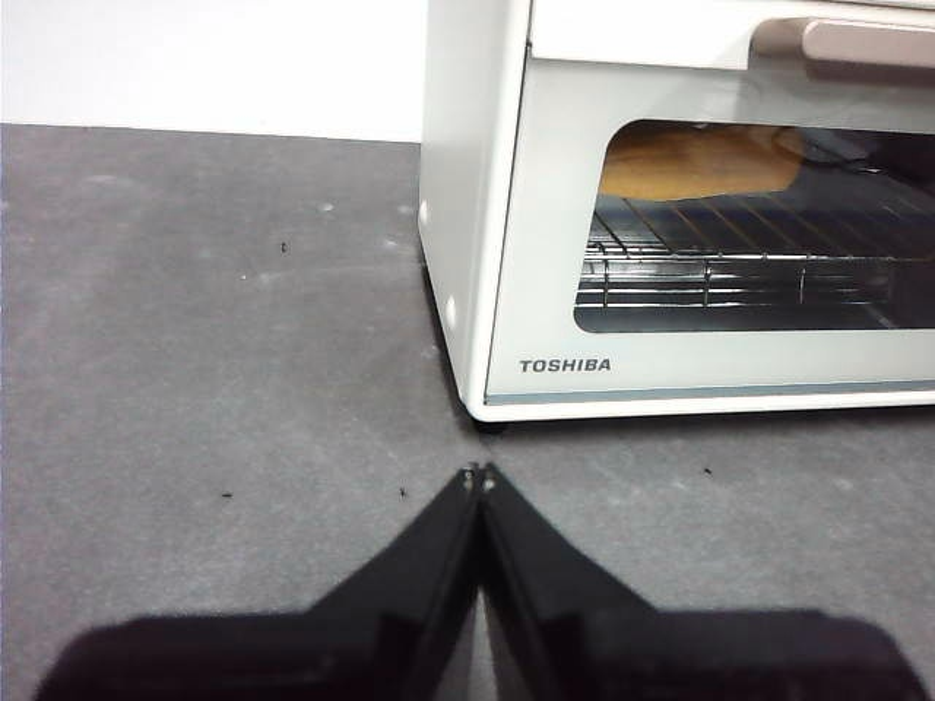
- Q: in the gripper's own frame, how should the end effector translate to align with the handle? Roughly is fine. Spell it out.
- Right eleven centimetres, up nine centimetres
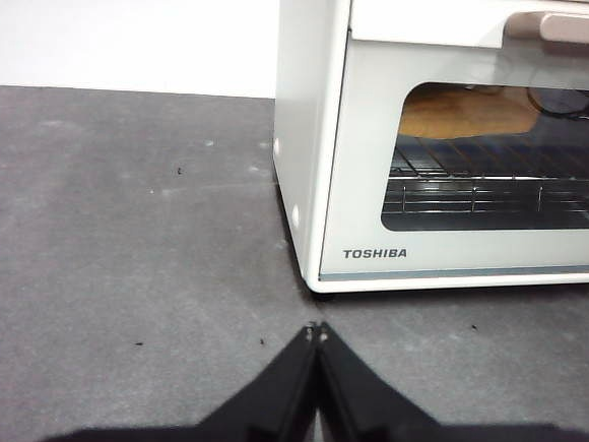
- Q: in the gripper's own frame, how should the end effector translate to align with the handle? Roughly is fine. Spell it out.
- Right ten centimetres, up nine centimetres
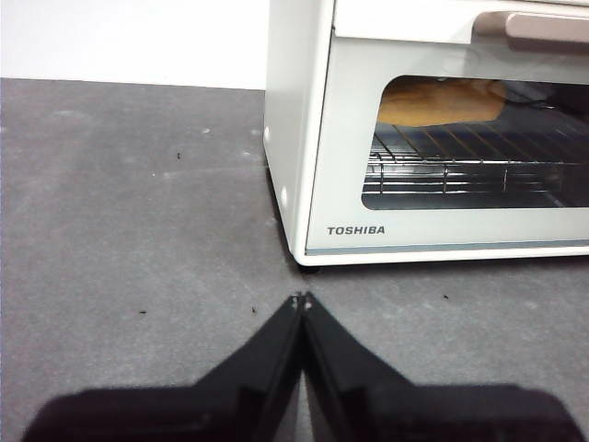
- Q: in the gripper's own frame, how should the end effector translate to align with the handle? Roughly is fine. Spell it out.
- Right eleven centimetres, up nine centimetres
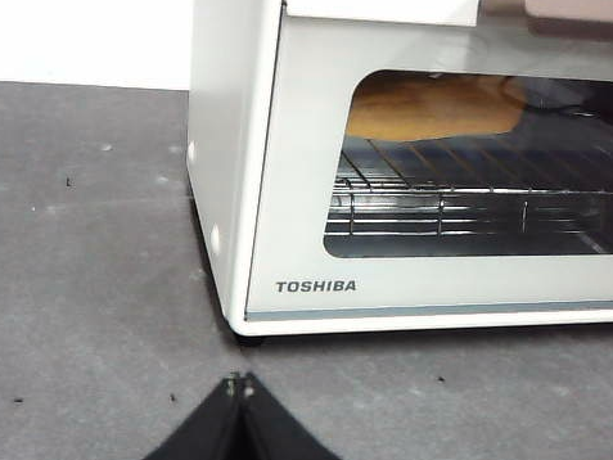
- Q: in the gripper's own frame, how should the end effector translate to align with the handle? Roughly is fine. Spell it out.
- Right ten centimetres, up nine centimetres
